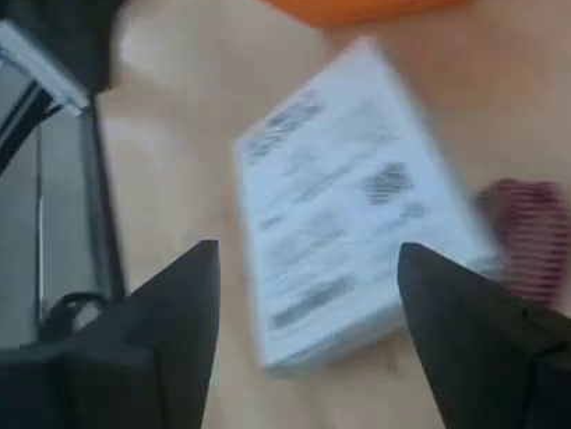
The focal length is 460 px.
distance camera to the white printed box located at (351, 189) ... 16.0 cm
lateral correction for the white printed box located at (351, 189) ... right
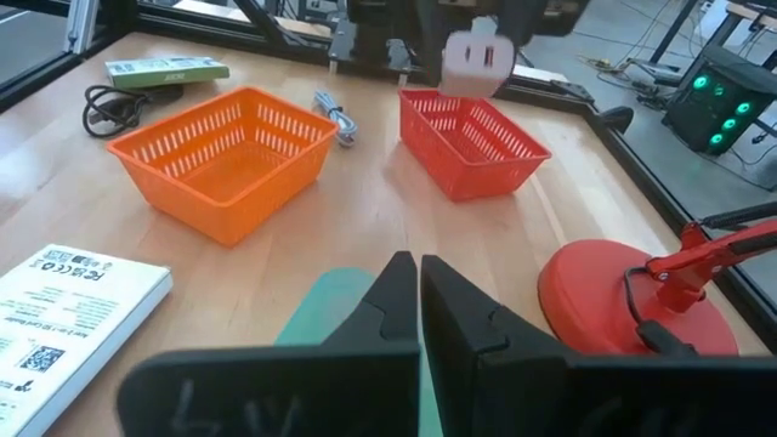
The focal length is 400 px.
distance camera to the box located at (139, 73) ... 41.3 cm
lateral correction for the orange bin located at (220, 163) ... left
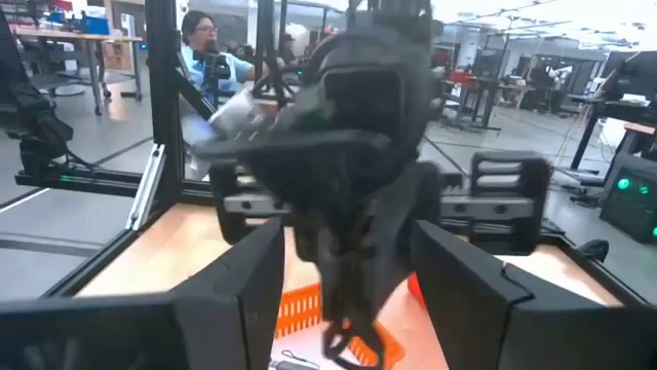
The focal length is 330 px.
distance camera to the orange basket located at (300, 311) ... 34.4 cm
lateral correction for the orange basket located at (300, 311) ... left
